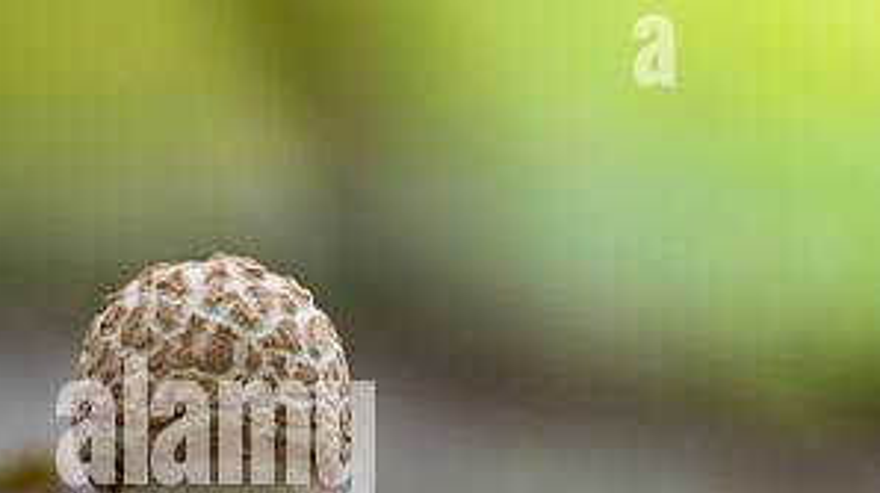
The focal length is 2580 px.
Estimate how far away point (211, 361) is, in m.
0.254
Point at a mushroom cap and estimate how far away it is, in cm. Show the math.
Pixel: (231, 379)
Edges: (78, 376), (349, 400)
Apparent size = √((349 - 78)² + (400 - 376)²) = 272 px
Actual size ≈ 2.7 cm
Distance = focal length × actual size / apparent size = 2580 × 2.7 / 272 = 25.6 cm
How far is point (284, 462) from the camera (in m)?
0.259
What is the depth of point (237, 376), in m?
0.254
